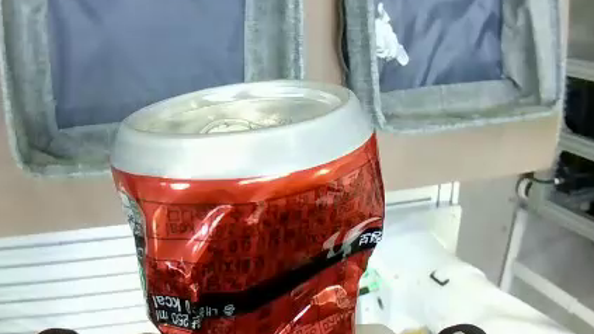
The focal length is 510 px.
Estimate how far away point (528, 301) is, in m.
2.040
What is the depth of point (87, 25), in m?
0.494
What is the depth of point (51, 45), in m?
0.488
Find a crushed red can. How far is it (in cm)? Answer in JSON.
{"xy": [250, 183], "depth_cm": 9.5}
